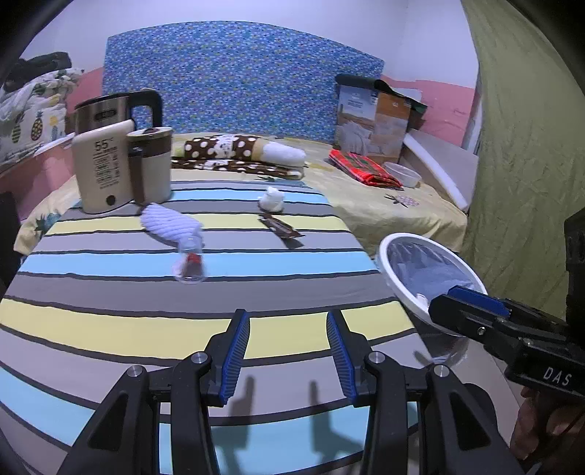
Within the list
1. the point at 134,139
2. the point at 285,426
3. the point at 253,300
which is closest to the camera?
the point at 285,426

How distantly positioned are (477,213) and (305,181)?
2.787 ft

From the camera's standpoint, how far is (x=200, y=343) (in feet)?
0.584

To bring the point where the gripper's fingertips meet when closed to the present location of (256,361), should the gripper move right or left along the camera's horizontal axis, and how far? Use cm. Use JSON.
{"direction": "left", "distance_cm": 2.9}

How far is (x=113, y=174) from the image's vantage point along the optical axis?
0.941 feet

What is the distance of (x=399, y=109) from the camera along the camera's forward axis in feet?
3.297

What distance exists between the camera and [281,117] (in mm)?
1279

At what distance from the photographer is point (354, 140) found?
122.4 centimetres

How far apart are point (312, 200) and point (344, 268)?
0.686ft

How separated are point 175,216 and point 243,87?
1.290m

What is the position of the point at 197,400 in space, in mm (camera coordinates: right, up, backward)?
(-29, -45, -56)

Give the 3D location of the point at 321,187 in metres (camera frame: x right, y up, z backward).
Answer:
(0.106, 0.233, -0.739)

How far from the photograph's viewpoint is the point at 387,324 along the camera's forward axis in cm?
23.0

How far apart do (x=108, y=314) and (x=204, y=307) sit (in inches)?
4.32

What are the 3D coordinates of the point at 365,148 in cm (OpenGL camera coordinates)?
(44.3, 63.8, -117.1)

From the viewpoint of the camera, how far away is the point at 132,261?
0.236 m

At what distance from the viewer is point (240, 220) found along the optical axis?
350mm

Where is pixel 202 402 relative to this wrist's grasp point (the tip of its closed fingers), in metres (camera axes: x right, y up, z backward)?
(-0.029, -0.013, 0.072)

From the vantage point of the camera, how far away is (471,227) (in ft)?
2.689

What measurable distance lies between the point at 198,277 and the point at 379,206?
659 millimetres

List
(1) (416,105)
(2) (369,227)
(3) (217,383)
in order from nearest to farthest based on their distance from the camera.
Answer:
(3) (217,383), (2) (369,227), (1) (416,105)

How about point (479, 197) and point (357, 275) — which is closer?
point (357, 275)

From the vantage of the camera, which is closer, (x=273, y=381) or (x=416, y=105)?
(x=273, y=381)

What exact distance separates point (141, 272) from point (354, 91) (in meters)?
1.444

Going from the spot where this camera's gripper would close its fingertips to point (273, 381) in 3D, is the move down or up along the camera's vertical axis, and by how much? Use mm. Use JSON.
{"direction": "down", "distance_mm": 67}

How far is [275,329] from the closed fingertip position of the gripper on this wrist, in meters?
0.084
